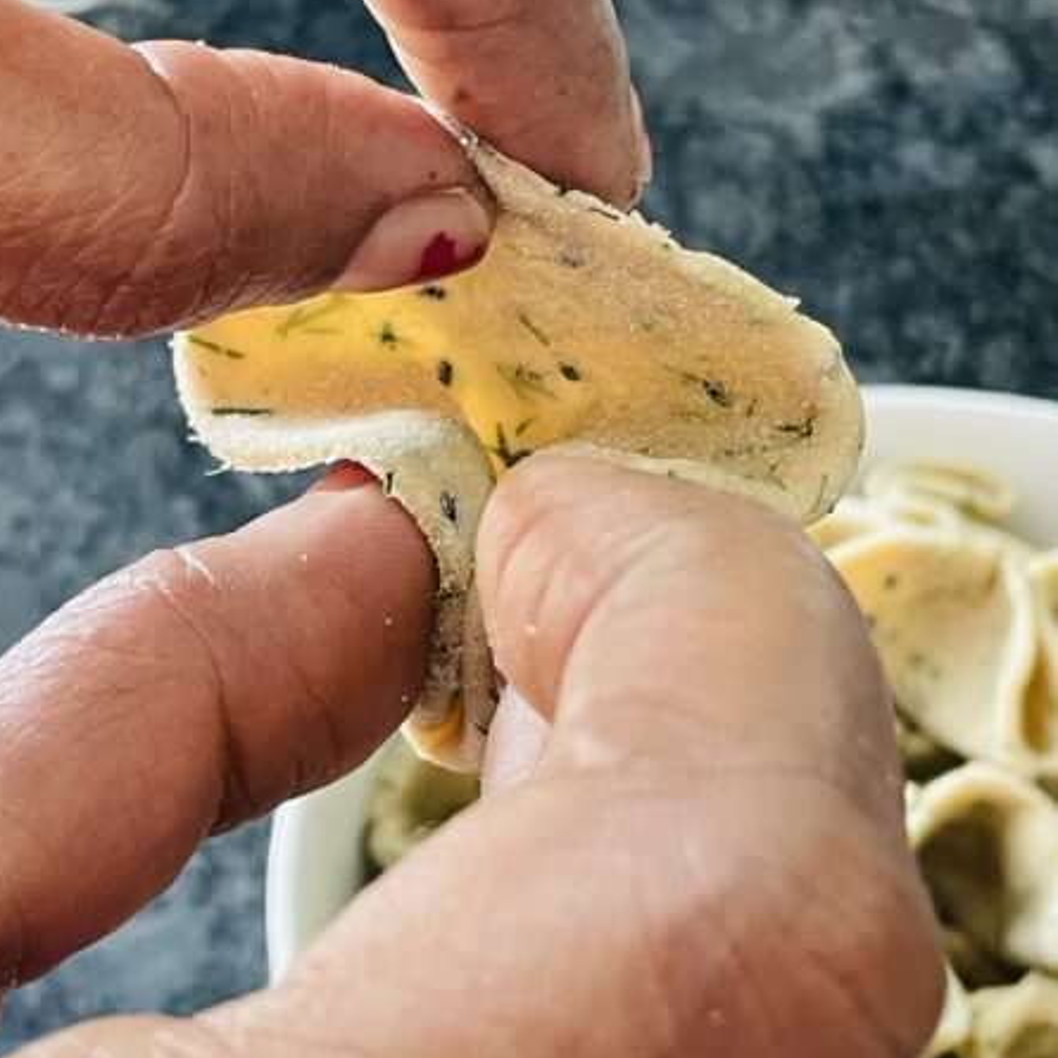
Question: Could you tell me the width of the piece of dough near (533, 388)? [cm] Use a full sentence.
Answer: The piece of dough near (533, 388) is roughly 5cm across.

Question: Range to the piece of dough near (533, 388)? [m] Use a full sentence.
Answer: From where the picture was taken, the piece of dough near (533, 388) is about 0.24m away.

